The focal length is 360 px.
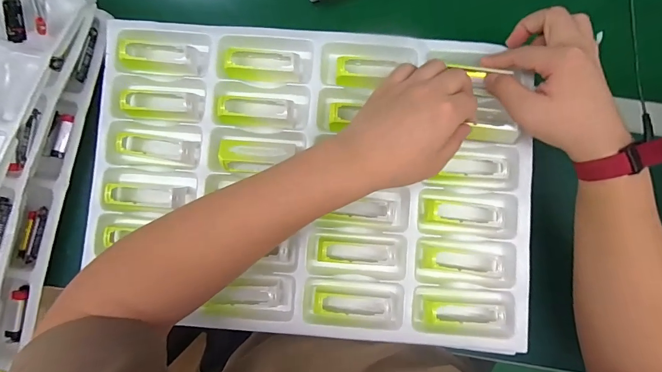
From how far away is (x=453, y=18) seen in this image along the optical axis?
1.860ft

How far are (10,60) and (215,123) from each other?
24.6cm

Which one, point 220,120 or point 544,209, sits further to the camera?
point 544,209

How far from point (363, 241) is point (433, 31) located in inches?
15.59

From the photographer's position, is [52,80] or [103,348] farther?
[52,80]

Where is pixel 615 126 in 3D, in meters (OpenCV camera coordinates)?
(0.243, -0.051, 0.307)

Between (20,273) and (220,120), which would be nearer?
(220,120)

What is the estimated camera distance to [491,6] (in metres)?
0.543

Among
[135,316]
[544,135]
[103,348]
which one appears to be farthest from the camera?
[544,135]

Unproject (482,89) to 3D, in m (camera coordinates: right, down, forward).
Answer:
(0.160, -0.102, 0.378)

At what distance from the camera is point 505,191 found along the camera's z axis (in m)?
0.375

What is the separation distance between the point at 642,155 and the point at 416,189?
7.36 inches

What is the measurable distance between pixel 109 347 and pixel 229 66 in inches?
10.92

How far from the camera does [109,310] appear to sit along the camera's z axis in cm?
25.3

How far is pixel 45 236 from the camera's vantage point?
0.438 m

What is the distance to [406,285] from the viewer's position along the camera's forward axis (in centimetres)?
36.5

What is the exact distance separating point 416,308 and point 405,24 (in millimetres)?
443

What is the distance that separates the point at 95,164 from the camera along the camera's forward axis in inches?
15.08

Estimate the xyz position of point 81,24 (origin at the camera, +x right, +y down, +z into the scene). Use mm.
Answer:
(-298, -193, 428)

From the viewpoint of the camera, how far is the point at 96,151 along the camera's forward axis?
38.4 cm

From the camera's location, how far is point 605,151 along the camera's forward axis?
1.013 ft

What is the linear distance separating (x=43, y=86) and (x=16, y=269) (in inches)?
8.78

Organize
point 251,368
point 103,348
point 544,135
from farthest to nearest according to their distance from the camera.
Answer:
point 544,135 → point 251,368 → point 103,348
